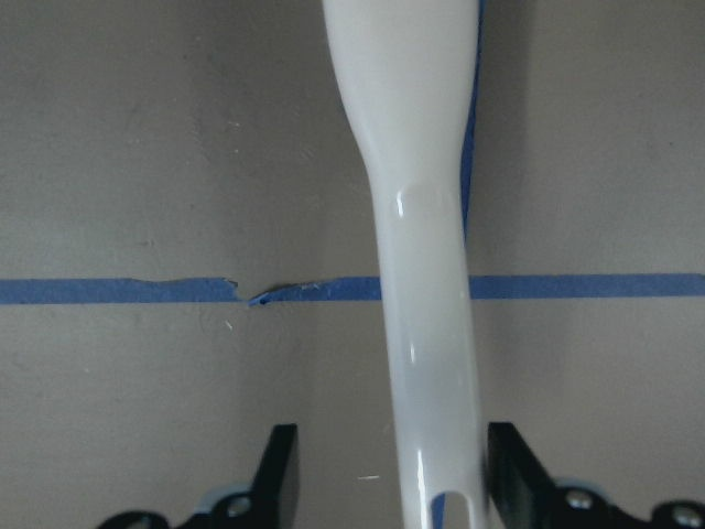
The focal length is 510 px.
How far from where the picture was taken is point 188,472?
222 mm

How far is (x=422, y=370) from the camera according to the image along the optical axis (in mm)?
137

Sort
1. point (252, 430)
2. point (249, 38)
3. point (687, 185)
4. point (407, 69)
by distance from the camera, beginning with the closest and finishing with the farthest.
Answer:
point (407, 69) < point (249, 38) < point (687, 185) < point (252, 430)

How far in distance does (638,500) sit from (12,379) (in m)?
0.28

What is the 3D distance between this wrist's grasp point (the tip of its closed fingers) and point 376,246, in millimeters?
74

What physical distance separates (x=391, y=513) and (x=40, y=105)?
218 millimetres

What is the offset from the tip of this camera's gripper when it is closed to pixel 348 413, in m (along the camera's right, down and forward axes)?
(-0.015, 0.005, 0.057)

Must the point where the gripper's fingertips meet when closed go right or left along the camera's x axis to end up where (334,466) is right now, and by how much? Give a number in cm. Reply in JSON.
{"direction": "left", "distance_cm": 2.2}

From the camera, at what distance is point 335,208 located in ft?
0.62

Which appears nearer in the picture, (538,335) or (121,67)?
(121,67)

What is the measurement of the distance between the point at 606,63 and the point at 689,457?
0.599ft

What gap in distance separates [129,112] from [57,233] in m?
0.05

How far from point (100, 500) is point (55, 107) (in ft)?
0.55

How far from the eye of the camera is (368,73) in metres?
0.13

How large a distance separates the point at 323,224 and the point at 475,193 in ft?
0.19

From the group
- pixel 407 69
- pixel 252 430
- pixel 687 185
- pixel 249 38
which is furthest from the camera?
pixel 252 430

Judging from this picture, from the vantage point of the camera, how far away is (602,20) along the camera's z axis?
17.3cm

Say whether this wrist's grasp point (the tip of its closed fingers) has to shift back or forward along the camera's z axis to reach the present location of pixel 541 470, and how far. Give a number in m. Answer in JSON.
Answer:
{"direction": "back", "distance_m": 0.035}

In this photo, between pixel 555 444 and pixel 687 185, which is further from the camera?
pixel 555 444

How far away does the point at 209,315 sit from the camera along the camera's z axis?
19.9 centimetres

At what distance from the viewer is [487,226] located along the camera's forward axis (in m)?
0.19

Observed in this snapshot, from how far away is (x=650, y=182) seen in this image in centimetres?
19.2

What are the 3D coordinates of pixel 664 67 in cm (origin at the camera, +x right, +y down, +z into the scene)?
(10.8, -6.9, 17.9)

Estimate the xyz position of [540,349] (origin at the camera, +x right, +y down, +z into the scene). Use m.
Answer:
(0.075, 0.037, 0.212)

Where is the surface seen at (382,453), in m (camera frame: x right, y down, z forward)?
(0.010, 0.085, 0.224)

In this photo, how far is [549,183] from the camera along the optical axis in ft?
0.62

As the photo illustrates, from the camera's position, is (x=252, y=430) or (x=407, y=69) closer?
(x=407, y=69)
